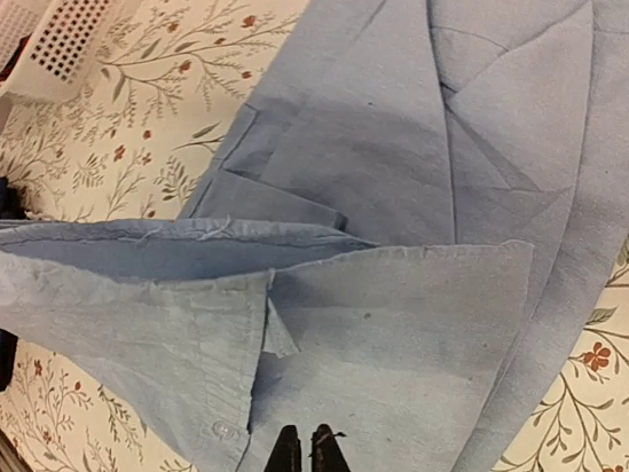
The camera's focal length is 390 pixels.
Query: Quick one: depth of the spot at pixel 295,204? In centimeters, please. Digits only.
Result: 24.2
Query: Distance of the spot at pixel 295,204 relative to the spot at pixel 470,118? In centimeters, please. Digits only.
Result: 12.2
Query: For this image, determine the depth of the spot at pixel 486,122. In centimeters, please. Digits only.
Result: 21.8
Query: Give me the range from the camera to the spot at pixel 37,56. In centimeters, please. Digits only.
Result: 31.8
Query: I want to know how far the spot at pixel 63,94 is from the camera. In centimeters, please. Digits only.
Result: 38.6
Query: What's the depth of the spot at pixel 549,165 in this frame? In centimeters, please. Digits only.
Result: 19.9
